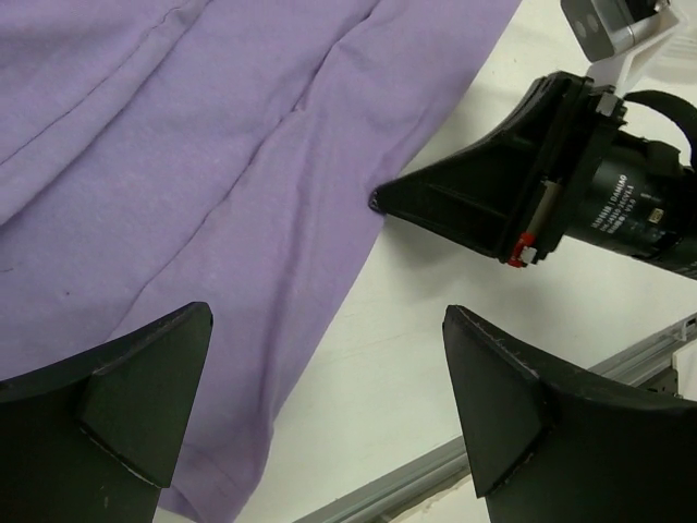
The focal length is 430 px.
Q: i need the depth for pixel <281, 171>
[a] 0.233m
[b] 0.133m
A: a
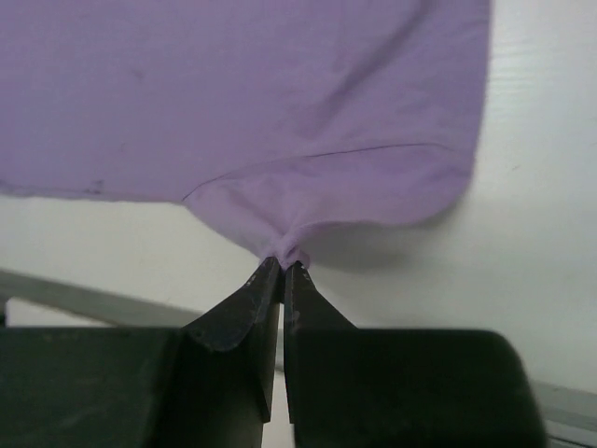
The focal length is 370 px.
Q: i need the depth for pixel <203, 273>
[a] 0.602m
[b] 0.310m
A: b
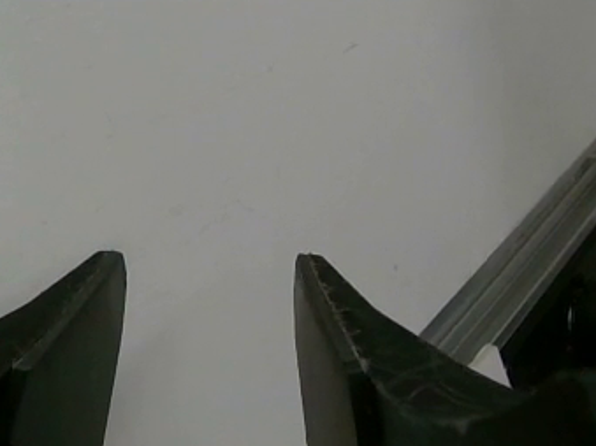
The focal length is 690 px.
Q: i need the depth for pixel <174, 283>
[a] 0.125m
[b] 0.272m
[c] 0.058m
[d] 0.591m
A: b
